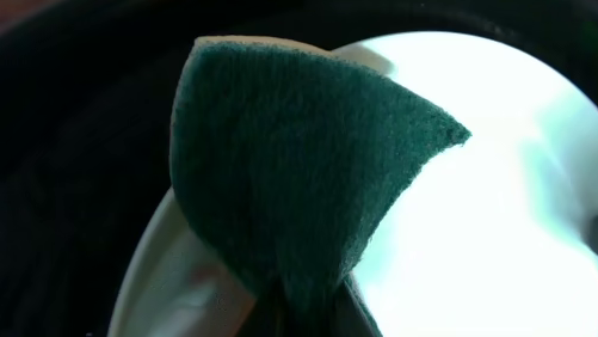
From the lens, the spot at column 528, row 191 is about 14.1 cm away.
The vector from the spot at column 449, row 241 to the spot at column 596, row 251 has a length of 6.6 cm.
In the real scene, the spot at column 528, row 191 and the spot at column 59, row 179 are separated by 15.1 cm, point to point.
